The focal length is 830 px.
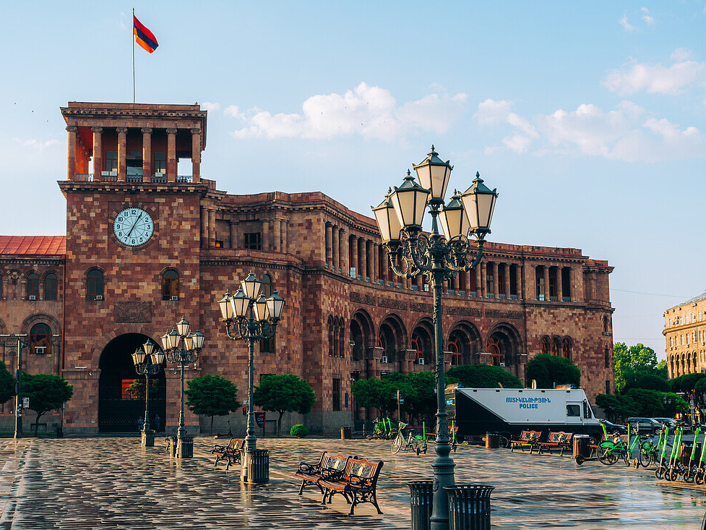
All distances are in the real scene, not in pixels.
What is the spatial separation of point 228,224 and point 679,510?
51.3 metres

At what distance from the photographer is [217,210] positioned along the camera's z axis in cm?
6392

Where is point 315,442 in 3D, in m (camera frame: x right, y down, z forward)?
(-2.03, 9.58, 44.50)

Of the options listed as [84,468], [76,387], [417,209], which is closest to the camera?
[417,209]

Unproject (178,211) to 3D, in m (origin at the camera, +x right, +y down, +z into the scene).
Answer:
(-11.87, -3.63, 55.83)

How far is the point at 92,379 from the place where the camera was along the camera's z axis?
53.4 meters

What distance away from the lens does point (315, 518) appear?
15.2 meters

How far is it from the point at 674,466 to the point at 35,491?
16.6 metres

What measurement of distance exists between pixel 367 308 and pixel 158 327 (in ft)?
62.2

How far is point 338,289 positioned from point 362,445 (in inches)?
882

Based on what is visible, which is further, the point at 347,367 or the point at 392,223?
the point at 347,367

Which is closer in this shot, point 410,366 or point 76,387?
point 76,387

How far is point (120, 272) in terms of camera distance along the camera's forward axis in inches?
2145

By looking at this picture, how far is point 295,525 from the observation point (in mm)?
14334

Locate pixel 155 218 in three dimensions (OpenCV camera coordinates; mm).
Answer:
(-13304, -3168, 55457)

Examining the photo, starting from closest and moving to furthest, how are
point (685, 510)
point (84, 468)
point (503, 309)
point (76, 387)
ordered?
1. point (685, 510)
2. point (84, 468)
3. point (76, 387)
4. point (503, 309)

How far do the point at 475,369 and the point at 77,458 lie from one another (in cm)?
3996

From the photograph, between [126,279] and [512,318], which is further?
[512,318]

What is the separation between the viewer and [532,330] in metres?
78.6

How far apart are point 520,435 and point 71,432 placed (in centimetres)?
2927

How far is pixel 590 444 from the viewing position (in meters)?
31.6

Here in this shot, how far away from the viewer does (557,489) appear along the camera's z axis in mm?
20593

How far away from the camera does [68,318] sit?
2117 inches
